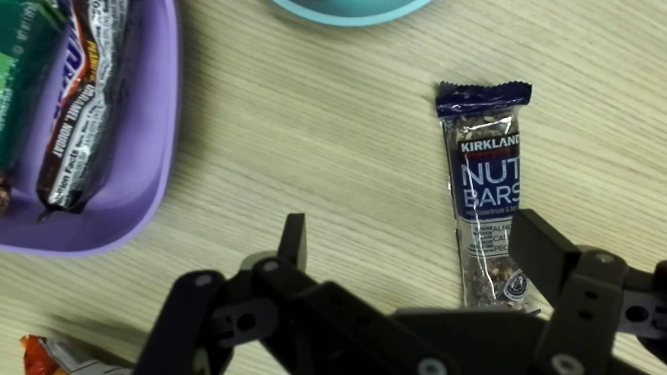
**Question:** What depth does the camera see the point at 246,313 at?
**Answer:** 11.5 cm

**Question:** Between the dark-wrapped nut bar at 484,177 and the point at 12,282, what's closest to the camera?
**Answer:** the dark-wrapped nut bar at 484,177

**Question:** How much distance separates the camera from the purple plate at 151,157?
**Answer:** 21.4 cm

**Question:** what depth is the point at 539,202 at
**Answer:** 22.1 cm

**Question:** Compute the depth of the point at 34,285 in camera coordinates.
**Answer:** 24.4 cm

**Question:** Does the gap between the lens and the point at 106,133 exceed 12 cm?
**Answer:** yes

